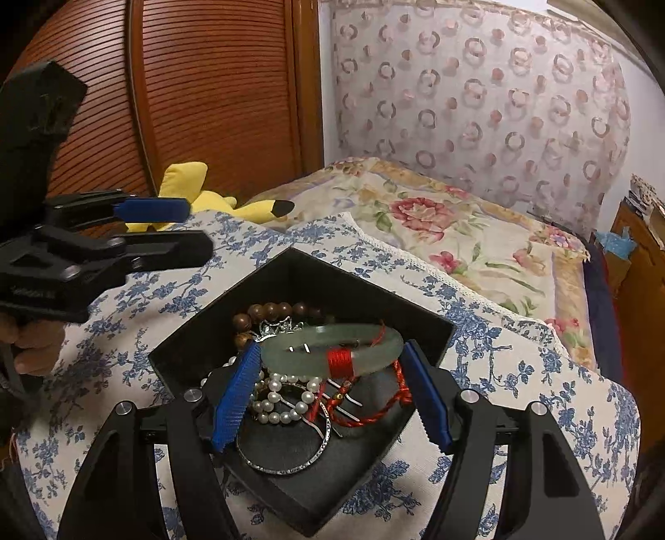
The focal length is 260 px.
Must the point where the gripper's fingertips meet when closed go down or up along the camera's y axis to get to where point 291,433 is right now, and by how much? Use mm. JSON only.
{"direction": "down", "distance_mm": 59}

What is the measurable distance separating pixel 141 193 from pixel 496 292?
44.61 inches

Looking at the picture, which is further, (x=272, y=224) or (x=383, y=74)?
(x=383, y=74)

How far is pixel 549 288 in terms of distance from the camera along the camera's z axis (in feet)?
1.93

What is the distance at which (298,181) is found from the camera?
1079 mm

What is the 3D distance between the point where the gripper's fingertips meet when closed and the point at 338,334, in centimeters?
2.2

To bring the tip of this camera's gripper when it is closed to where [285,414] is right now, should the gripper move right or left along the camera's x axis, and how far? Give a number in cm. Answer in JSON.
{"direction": "left", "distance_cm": 3.0}

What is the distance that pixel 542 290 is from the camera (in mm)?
585

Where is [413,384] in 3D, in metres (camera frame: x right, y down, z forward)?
(0.033, 0.042, 0.095)

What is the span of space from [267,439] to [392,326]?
0.352 ft

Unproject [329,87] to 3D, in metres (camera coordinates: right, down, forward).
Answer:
(-0.012, -1.591, 1.668)

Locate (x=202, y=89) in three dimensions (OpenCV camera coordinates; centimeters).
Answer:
(-44.4, -66.1, 61.5)

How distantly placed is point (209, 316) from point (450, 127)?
75.22 inches

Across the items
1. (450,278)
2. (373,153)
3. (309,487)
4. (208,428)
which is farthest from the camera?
(373,153)

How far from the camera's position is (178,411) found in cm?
6.3

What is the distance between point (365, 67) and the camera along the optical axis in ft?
4.71

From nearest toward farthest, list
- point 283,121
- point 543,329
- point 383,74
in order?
1. point 543,329
2. point 283,121
3. point 383,74

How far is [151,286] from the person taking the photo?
0.807 feet

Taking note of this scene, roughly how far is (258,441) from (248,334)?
0.07 meters

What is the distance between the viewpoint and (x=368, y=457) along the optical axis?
4.92 inches

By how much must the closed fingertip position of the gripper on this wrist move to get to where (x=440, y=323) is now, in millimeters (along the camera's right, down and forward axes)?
(59, -12, 2)

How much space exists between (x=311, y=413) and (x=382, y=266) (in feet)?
1.71

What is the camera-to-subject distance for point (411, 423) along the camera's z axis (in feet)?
0.46

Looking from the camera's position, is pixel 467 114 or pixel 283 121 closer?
pixel 283 121

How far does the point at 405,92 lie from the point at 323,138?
818 mm

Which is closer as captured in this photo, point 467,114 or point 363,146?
point 467,114

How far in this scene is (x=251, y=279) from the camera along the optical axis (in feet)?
0.55
